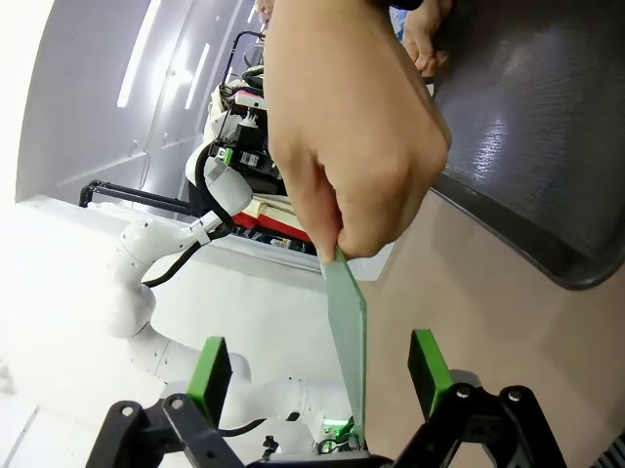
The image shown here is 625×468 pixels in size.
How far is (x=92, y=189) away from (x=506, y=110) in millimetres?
2307

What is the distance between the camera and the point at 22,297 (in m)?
1.812

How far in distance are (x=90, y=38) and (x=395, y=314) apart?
265.8cm

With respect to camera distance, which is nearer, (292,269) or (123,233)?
(123,233)

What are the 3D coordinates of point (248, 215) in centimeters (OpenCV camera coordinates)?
(-38.1, -15.0, 204.1)

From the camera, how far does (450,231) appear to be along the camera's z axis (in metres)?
0.473

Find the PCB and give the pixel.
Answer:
(349, 336)

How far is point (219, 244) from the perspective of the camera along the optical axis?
83.70 inches

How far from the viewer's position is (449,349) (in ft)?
1.312

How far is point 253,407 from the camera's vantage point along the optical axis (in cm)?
80.0

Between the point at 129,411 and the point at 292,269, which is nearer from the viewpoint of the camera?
the point at 129,411

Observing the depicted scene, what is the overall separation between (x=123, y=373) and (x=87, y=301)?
0.577m

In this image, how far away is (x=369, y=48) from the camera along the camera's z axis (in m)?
0.145

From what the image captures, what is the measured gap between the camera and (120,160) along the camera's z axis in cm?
319.5

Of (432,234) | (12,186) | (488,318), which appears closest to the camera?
(488,318)

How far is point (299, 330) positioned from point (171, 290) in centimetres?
78.0

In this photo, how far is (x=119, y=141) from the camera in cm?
303.0

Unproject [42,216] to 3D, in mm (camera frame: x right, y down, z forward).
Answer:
(-1630, -148, 1668)
